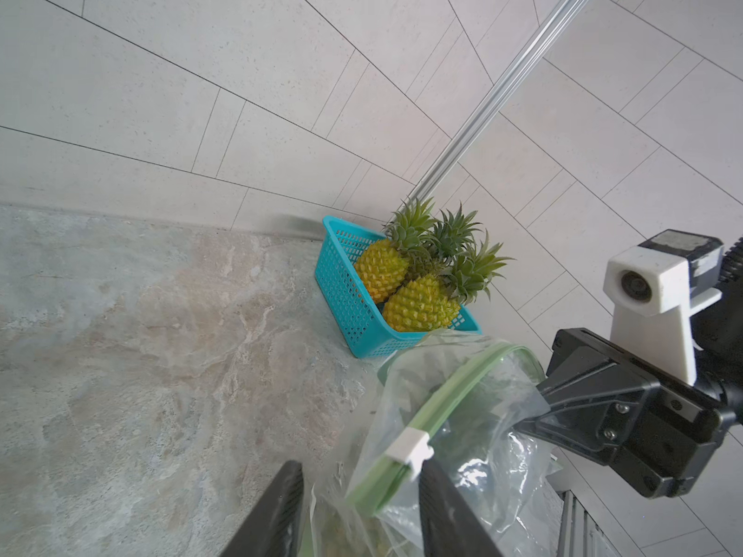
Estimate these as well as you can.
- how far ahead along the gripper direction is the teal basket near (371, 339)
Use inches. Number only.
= 13.3
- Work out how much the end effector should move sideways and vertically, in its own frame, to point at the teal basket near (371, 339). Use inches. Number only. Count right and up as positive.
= [0.5, -7.6]
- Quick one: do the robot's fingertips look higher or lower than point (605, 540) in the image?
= higher
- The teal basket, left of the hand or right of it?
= right
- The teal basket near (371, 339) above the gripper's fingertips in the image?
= yes
